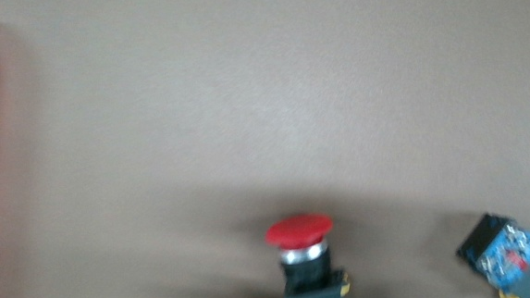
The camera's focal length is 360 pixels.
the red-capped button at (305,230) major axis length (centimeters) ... 4
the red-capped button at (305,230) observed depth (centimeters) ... 20
